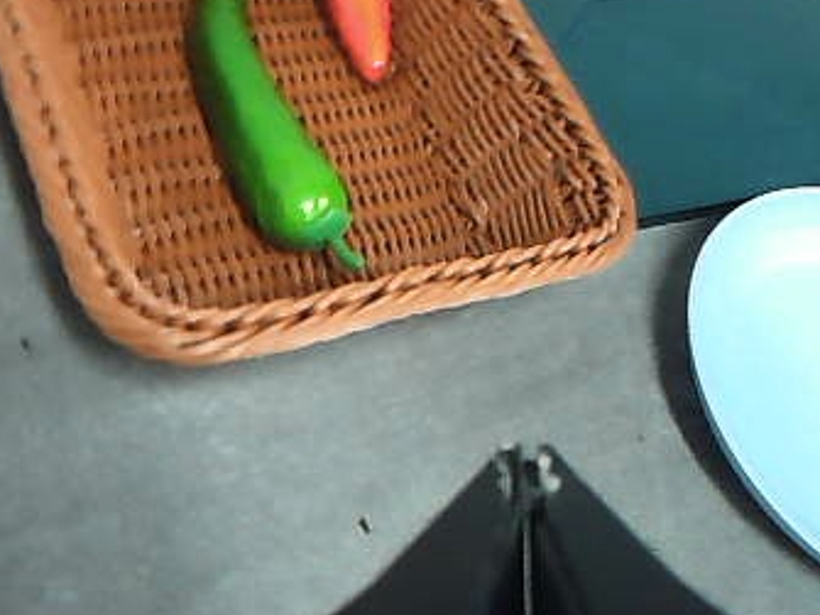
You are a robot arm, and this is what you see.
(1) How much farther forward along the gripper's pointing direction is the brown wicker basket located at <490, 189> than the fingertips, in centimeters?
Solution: 30 centimeters in the pointing direction.
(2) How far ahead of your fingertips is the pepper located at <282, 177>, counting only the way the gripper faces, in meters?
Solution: The pepper located at <282, 177>: 0.25 meters.
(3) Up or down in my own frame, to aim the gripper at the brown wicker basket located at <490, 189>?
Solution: Go down.
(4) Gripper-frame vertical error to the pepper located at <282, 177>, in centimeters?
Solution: The gripper should go 3 centimeters down.
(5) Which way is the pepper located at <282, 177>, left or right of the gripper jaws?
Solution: Pretty sure it's left.
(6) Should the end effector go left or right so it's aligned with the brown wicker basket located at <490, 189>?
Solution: Left.
